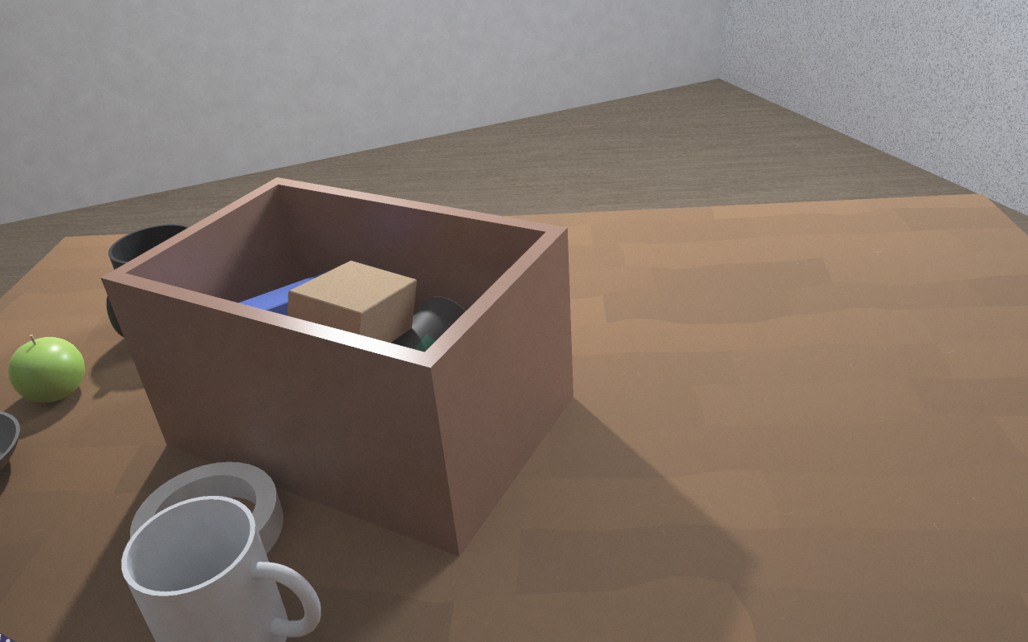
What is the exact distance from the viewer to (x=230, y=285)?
0.732 meters

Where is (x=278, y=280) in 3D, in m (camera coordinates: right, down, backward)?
(-0.225, -0.039, -0.785)

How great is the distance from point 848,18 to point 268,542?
139.74 inches

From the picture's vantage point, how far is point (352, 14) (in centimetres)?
355.0

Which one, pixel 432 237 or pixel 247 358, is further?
pixel 432 237

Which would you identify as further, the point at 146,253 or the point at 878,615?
the point at 146,253

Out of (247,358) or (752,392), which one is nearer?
(247,358)

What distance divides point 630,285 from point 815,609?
0.429 meters

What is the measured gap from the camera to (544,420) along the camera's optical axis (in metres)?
0.687

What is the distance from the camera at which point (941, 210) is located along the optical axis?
990 millimetres

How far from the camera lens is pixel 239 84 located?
3.518m

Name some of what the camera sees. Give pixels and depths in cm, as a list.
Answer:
- mug (198,556): 54.9 cm

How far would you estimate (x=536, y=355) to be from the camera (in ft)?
2.107

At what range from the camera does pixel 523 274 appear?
1.938ft

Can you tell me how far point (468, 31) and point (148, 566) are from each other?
3583 mm

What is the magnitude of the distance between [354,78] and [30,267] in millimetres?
1536

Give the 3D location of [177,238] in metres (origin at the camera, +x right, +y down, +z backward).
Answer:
(-0.276, -0.068, -0.676)

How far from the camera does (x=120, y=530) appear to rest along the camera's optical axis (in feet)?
2.095
